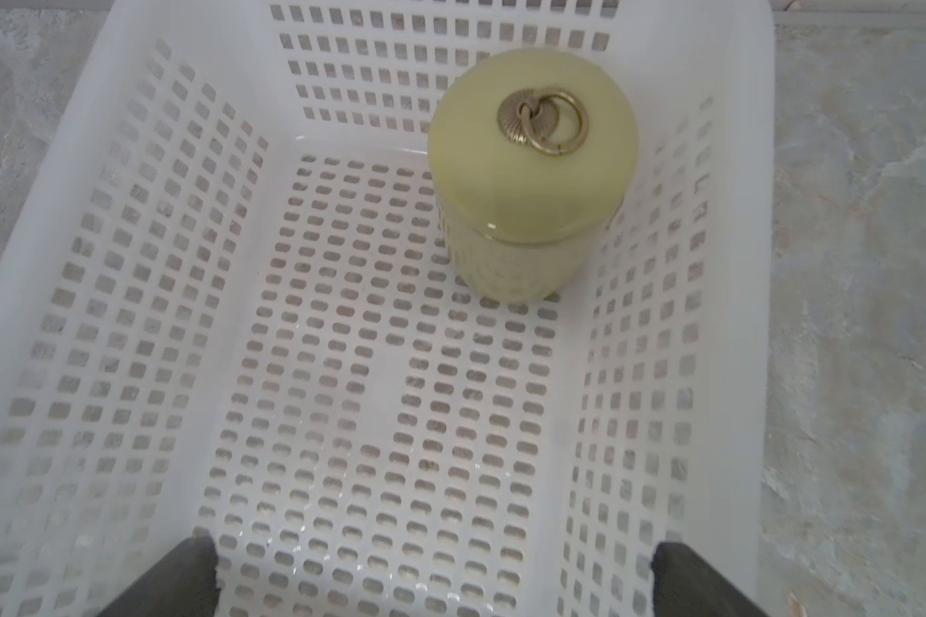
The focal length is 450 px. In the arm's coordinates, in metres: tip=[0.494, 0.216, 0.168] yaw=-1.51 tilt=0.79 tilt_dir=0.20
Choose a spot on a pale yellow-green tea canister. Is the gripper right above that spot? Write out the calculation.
Pale yellow-green tea canister: at (534, 137)
Spot straight below the gripper: (471, 497)
Gap right in the image ≈ 0.029 m
Gap up in the image ≈ 0.122 m
Image right, in the arm's axes = (cos(yaw), sin(yaw)) = (cos(-1.51), sin(-1.51)) = (0.061, -0.998)
Image up, in the arm's axes = (-sin(yaw), cos(yaw)) = (0.998, 0.061)
Move = gap right × image right + gap up × image up = 0.029 × (0.061, -0.998) + 0.122 × (0.998, 0.061) = (0.124, -0.022) m
Goal = tip + move = (0.494, 0.216) + (0.124, -0.022) = (0.618, 0.194) m
Length of the move = √(0.124² + (-0.022)²) = 0.126 m
Lined up (within 0.02 m)? 0.126 ≥ 0.02, so no
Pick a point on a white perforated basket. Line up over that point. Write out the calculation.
White perforated basket: at (237, 365)
Spot straight below the gripper: (471, 497)
Gap right in the image ≈ -0.138 m
Gap up in the image ≈ 0.066 m
Image right, in the arm's axes = (cos(yaw), sin(yaw)) = (cos(-1.51), sin(-1.51)) = (0.061, -0.998)
Image up, in the arm's axes = (-sin(yaw), cos(yaw)) = (0.998, 0.061)
Move = gap right × image right + gap up × image up = -0.138 × (0.061, -0.998) + 0.066 × (0.998, 0.061) = (0.057, 0.142) m
Goal = tip + move = (0.494, 0.216) + (0.057, 0.142) = (0.551, 0.358) m
Length of the move = √(0.057² + 0.142²) = 0.153 m
Lined up before moving (within 0.02 m)? 0.153 ≥ 0.02, so no
